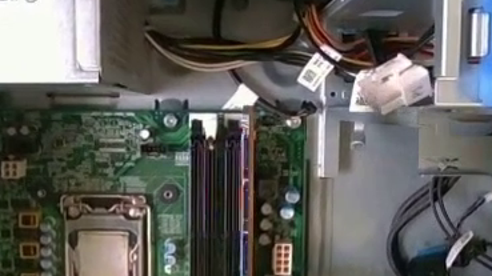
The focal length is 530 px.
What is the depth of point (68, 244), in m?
0.310
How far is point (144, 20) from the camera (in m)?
0.291
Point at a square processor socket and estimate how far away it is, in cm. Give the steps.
Location: (106, 226)
Edges: (66, 251), (151, 248)
Apparent span = √((151 − 66)² + (251 − 248)²) = 85 px
Real span ≈ 5.0 cm
Distance from the camera = focal length × real span / apparent span = 530 × 5.0 / 85 = 31.2 cm
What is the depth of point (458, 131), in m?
0.270
